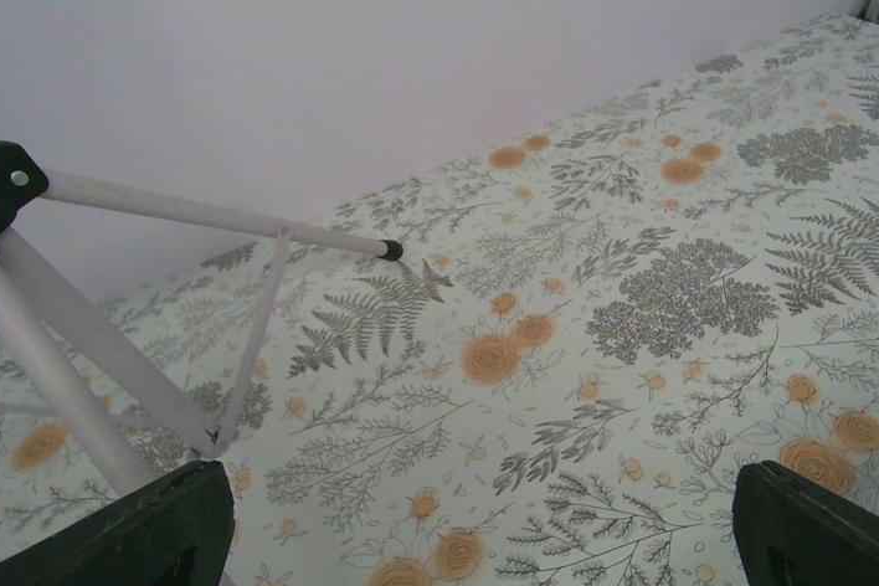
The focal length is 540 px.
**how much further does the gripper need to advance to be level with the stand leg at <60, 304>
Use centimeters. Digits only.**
14.1

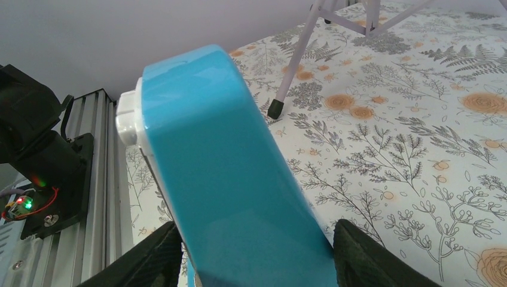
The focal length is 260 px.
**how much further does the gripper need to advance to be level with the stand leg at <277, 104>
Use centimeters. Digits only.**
28.5

